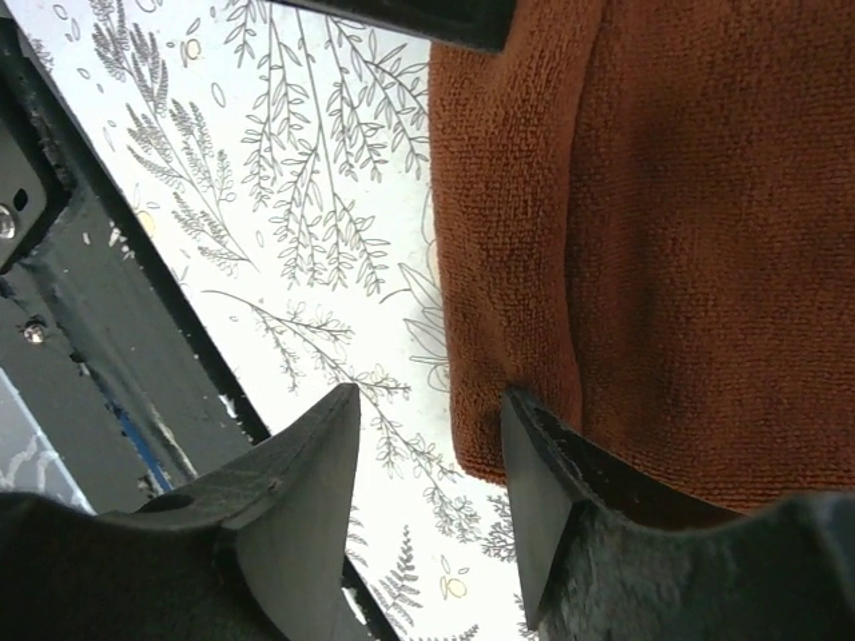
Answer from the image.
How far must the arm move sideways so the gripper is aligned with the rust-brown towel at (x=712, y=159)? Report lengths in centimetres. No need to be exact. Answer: 6 centimetres right.
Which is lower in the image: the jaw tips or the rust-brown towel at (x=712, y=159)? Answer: The jaw tips.
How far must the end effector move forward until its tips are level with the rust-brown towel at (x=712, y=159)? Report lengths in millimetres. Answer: Approximately 22 millimetres.
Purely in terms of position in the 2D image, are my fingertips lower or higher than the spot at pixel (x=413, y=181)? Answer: Lower.
